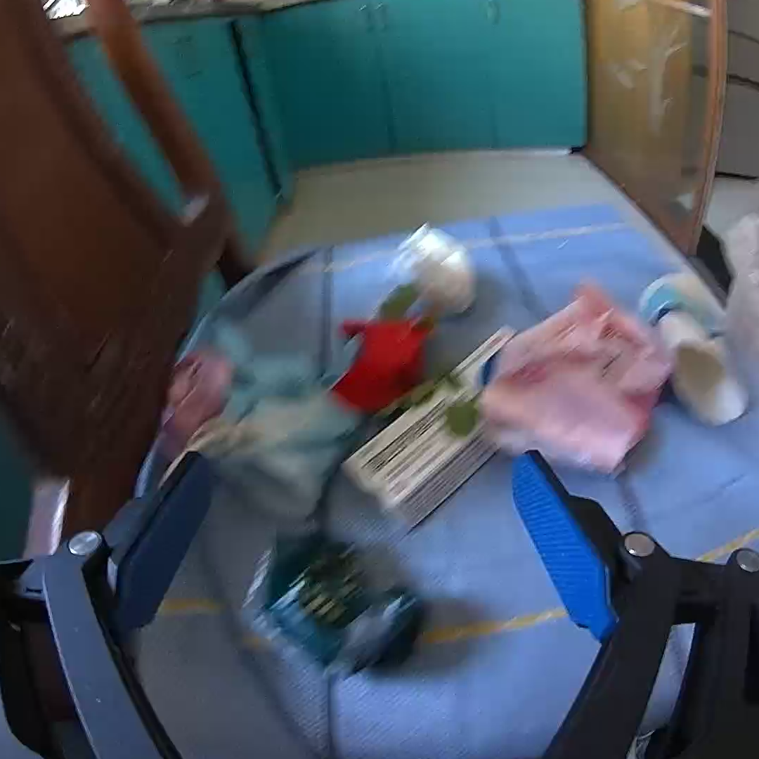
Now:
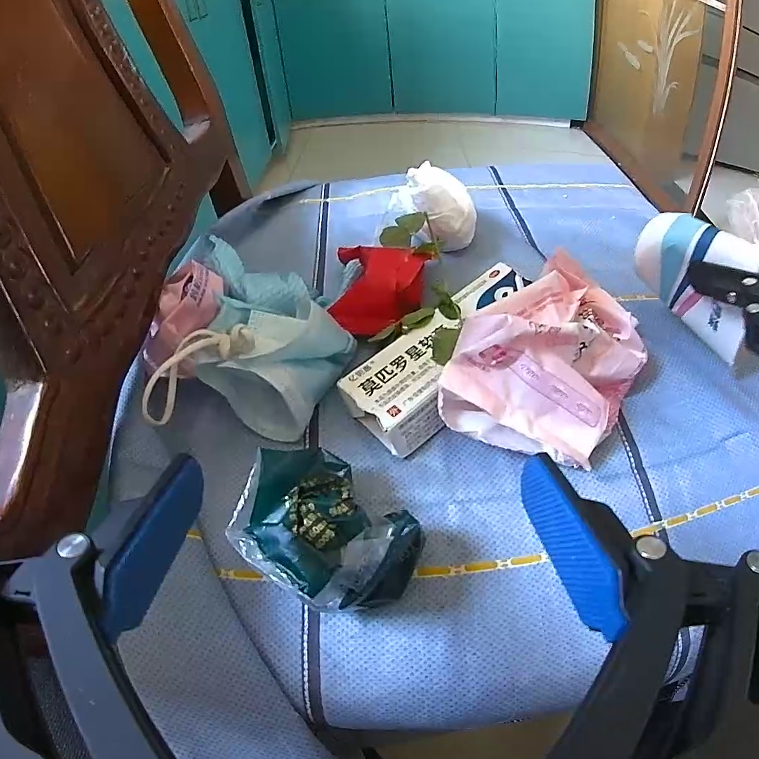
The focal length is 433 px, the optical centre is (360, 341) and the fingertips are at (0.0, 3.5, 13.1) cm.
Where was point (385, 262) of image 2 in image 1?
[385, 339]
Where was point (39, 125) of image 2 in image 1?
[28, 210]
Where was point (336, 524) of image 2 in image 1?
[344, 602]
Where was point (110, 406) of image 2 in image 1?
[130, 492]
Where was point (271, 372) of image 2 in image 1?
[279, 460]
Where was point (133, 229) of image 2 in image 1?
[139, 320]
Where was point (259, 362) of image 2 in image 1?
[267, 451]
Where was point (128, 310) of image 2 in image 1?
[140, 402]
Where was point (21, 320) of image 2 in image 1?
[40, 428]
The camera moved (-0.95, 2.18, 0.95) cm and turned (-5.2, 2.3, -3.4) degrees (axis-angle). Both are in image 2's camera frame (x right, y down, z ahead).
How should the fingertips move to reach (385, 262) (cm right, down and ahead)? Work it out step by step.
Same point in image 1: (385, 339)
Lens distortion: small
With the camera's turn undone = (385, 339) rotated by (5.2, -2.3, 3.4) degrees = (369, 301)
Disparity in y = 301 - 262 = 39 px
Pixels from centre = 301 - 341 = -40 px
Depth = (focal length × move down - pixels from centre × move ahead) / disparity = (433 × 2.18 - (-40) × 0.95) / 39 = (943.94 - (-38)) / 39 = 981.94 / 39 = 25.2 cm
Right of the camera = (x - centre x) × depth / focal length = (385 - 360) × 25.2 / 433 = 1.5 cm
Down from the camera = (y - centre y) × depth / focal length = (262 - 341) × 25.2 / 433 = -4.6 cm
From the fingertips = (right, down, depth) - fingertips = (1.5, -4.6, 25.2) - (0.0, 3.5, 13.1) = (1.5, -8.1, 12.1) cm
Is that point where the fingertips would close? no
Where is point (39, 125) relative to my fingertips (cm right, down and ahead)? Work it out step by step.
Same point in image 1: (28, 210)
Lens distortion: too large to triangulate
Depth ≈ 13.5 cm
Right of the camera ≈ -14.4 cm
Down from the camera ≈ -9.7 cm
From the fingertips = (right, down, depth) - fingertips = (-14.4, -9.7, 13.5) - (0.0, 3.5, 13.1) = (-14.4, -13.2, 0.4) cm
Is that point where the fingertips would close? no
